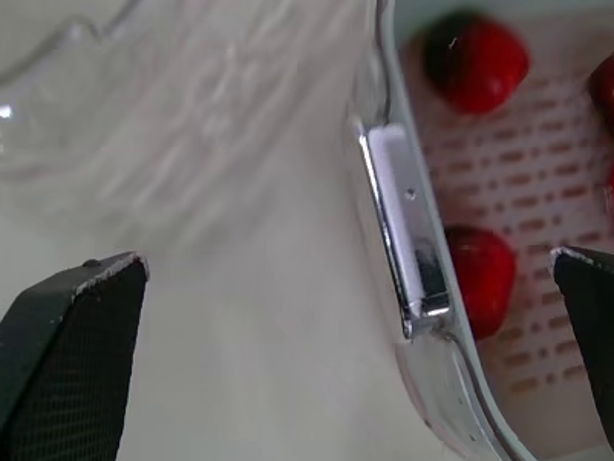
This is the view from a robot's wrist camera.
Prompt: distance camera the point at (258, 175)
(in centimeters) Reply in plain English.
Response: Estimated at 20.6 cm.

Prompt: Let me check the distance from the point at (227, 74) to the point at (88, 228). (in centimeters) Reply in plain English.
Response: My estimate is 7.2 cm.

Prompt: camera to the point at (238, 372) distance pls
(in centimeters) Reply in plain English.
Response: It's about 18.8 cm away.

Prompt: Please compare the point at (522, 143) and the point at (602, 326) and say which is nearer to the camera. Reply in plain English.
Response: The point at (602, 326) is in front.

Prompt: What's the range from the camera to the point at (161, 176) (centimeters)? Reply in plain English.
Response: The point at (161, 176) sits about 20.3 cm away.

Prompt: How far is the point at (161, 176) to the point at (522, 143) (centimeters)? Reply in plain English.
Response: Looks like 12.1 cm.

Prompt: The point at (88, 228) is less than 9 cm from camera, true? (yes/no)
Response: no

Prompt: How far does the point at (238, 372) sit from the point at (602, 326) (centimeters)? Reply in plain English.
Response: approx 12.3 cm

